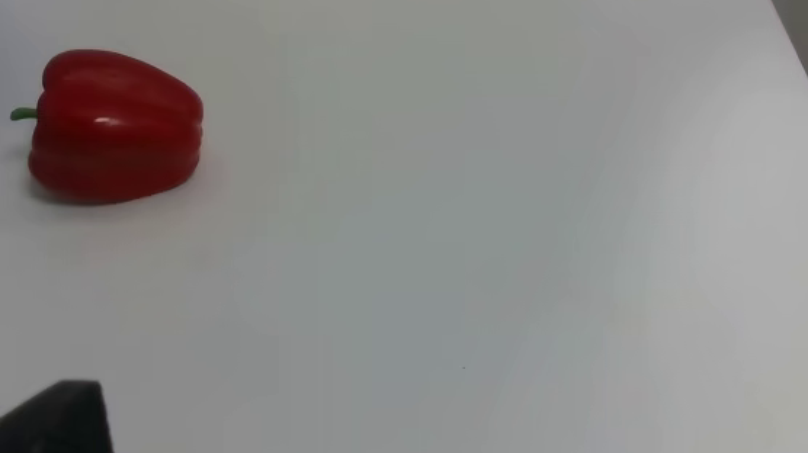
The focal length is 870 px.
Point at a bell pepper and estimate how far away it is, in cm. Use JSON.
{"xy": [115, 145], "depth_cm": 45.6}
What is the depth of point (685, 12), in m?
0.613
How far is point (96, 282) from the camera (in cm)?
46.1
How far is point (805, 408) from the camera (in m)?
0.414
